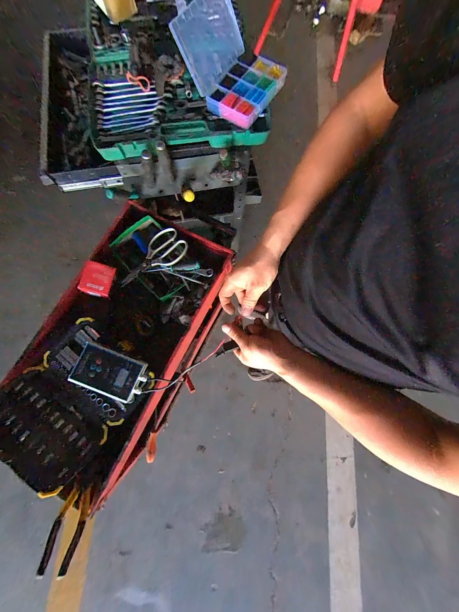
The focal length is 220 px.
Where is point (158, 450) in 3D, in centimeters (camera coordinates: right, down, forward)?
(-35.6, 72.8, 113.1)

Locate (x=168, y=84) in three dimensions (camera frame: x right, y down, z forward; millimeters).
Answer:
(-163, -590, 598)

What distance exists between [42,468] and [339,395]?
610 millimetres

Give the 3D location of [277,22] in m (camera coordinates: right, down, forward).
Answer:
(0.336, -1.961, 1.554)

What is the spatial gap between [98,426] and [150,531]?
0.955m

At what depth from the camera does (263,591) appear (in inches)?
40.92

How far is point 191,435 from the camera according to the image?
117.7 cm

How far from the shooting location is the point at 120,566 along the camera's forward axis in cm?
101.0

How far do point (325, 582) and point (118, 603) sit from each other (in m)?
0.984

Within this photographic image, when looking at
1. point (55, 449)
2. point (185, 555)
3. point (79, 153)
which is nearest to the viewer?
point (55, 449)

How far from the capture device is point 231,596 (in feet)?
3.382

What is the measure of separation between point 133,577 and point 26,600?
43.3 centimetres

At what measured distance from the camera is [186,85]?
23.93 inches

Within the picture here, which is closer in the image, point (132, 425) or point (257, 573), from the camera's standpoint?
point (132, 425)

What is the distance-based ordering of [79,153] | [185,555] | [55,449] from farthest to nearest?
[185,555]
[79,153]
[55,449]

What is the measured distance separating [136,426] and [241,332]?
1.235ft

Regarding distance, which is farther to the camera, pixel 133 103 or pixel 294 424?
pixel 294 424

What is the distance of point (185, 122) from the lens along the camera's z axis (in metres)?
0.585

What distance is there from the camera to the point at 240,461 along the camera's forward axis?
1.184 m

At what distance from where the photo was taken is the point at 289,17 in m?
1.573

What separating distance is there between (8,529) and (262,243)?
68.10 inches

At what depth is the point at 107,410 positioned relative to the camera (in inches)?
21.26
